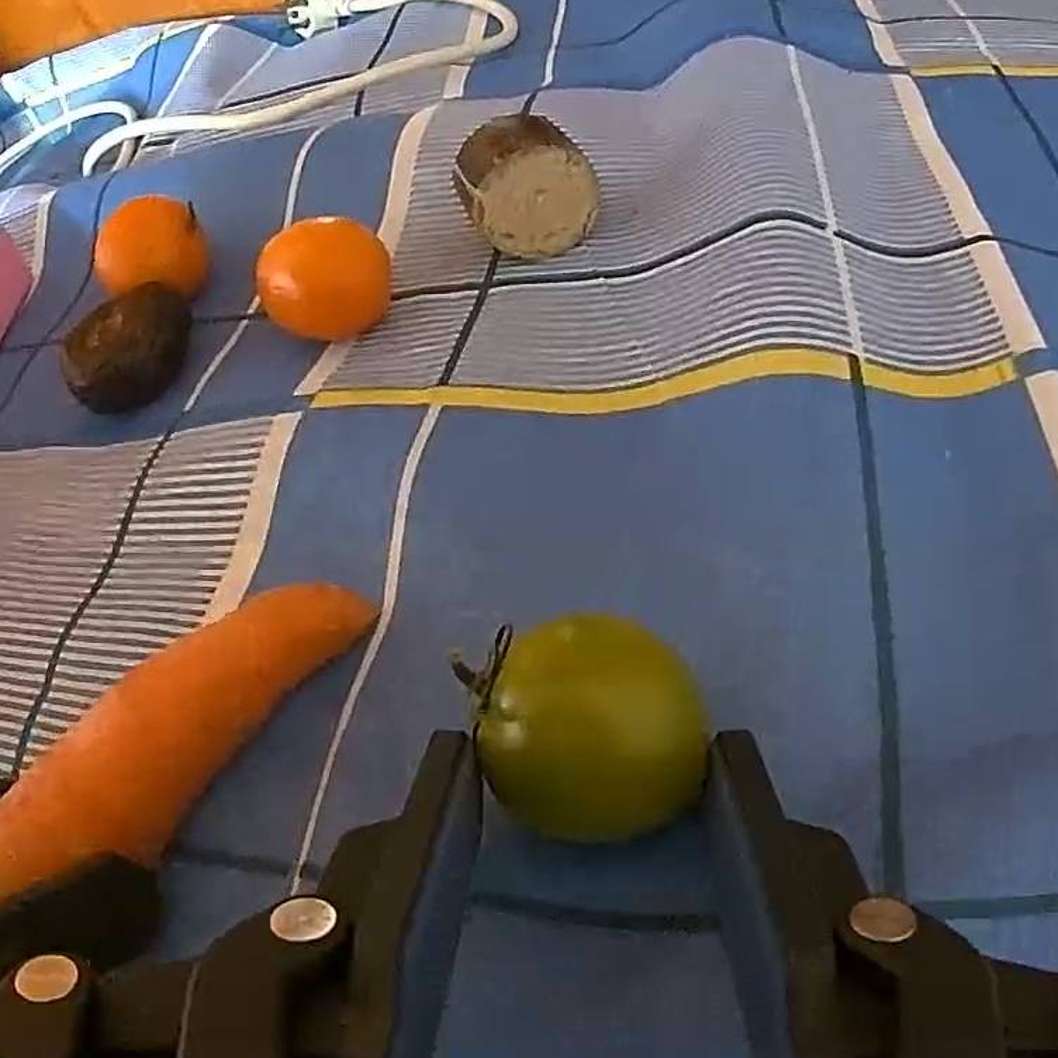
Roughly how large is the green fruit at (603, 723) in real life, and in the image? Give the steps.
True size ≈ 3.1 cm
Endpoints: (478, 756), (700, 698)
Apparent size = √((700 - 478)² + (756 - 698)²) = 229 px
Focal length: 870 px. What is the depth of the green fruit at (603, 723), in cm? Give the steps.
Depth = focal length × true size / apparent size = 870 × 3.1 / 229 = 11.8 cm
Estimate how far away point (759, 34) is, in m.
0.258
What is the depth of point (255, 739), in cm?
14.7
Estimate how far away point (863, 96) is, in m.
0.241
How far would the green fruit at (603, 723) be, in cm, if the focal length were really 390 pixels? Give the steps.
Depth = focal length × true size / apparent size = 390 × 3.1 / 229 = 5.3 cm
